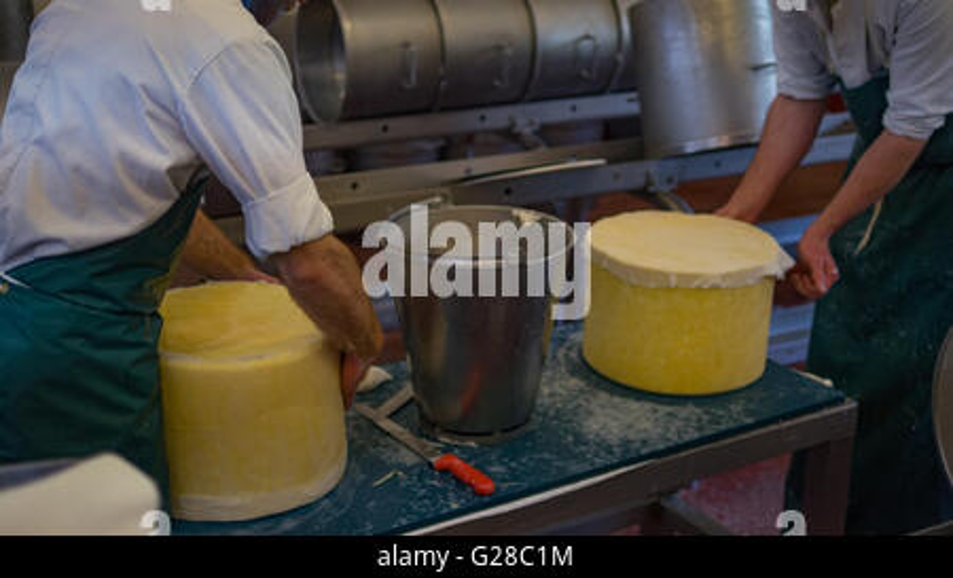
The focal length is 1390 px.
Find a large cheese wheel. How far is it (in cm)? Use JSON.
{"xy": [248, 403], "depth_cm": 192.0}
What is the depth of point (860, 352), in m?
2.834
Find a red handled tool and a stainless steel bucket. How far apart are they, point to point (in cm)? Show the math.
Red handled tool: pixel (426, 447), depth: about 213.8 cm
Stainless steel bucket: pixel (477, 333), depth: about 206.5 cm
Offset across the image: about 19.4 cm
Depth offset = 213.8 - 206.5 = 7.3 cm
Distance = sqrt(offset across the image^2 + depth offset^2) = sqrt(19.4^2 + 7.3^2) = 20.7 cm
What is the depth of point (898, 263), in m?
2.747
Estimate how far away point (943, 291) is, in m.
2.680
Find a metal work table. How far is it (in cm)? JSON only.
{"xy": [587, 458], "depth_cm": 213.2}
